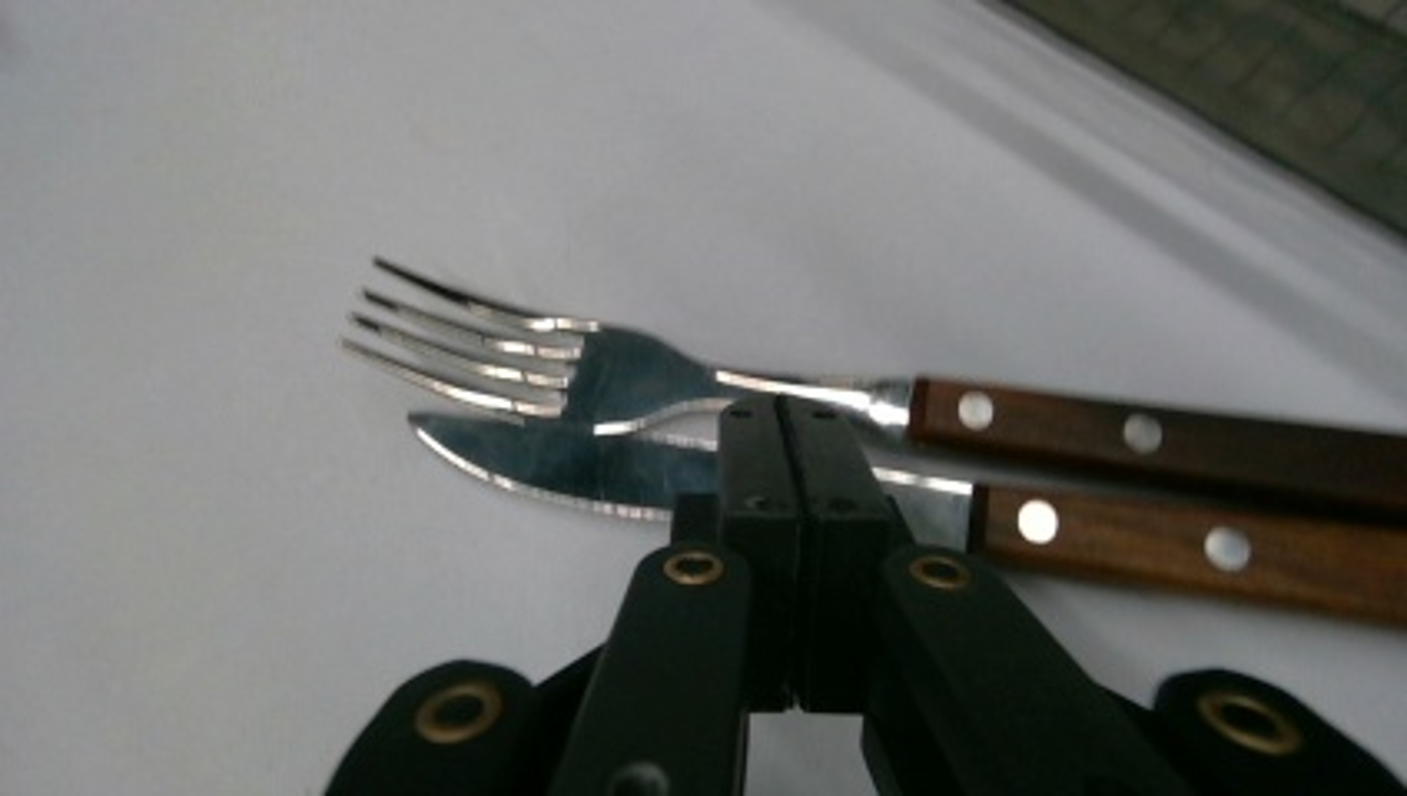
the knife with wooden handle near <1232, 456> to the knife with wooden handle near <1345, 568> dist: 2.1cm
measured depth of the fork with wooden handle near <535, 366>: 14.7cm
